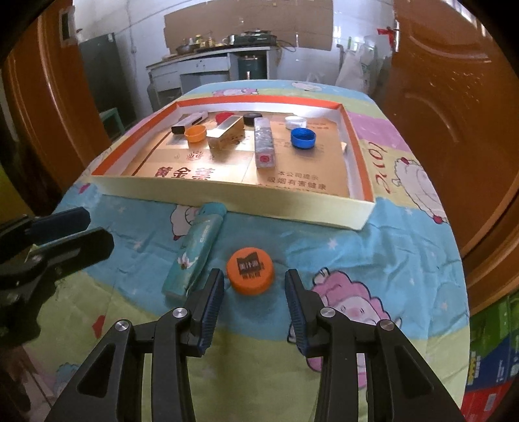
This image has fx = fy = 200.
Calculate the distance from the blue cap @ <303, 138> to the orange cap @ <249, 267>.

Approx. 17.7 centimeters.

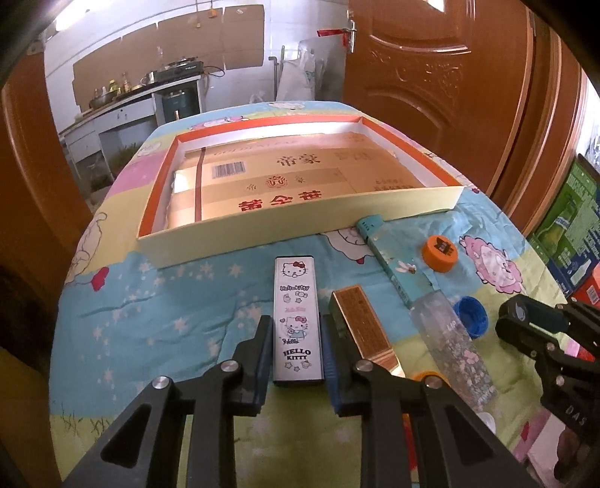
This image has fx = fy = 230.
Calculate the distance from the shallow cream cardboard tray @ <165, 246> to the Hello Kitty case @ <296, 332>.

Approx. 10.4 centimeters.

